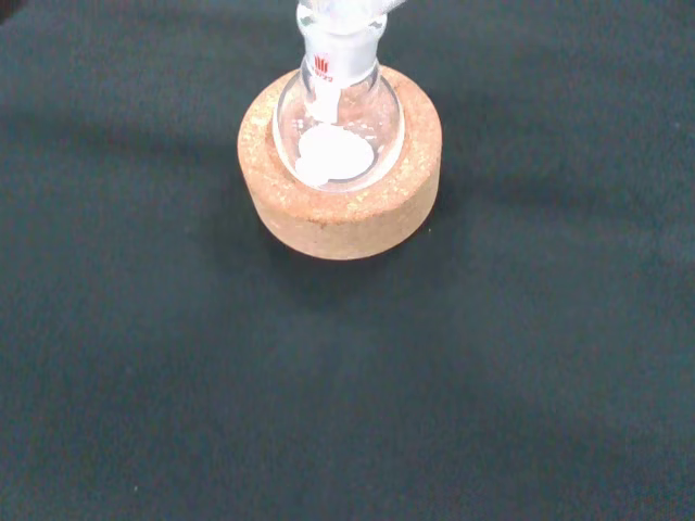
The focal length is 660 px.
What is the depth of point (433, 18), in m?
0.32
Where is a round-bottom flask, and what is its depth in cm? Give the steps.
Pixel: (339, 125)
Opposite edges: (331, 191), (350, 28)
Size in pixels = √((350 - 331)² + (191 - 28)²) = 164 px
Real size ≈ 5.8 cm
Distance from the camera = focal length × real size / size in pixels = 660 × 5.8 / 164 = 23.3 cm
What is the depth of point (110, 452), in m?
0.23
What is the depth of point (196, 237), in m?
0.27
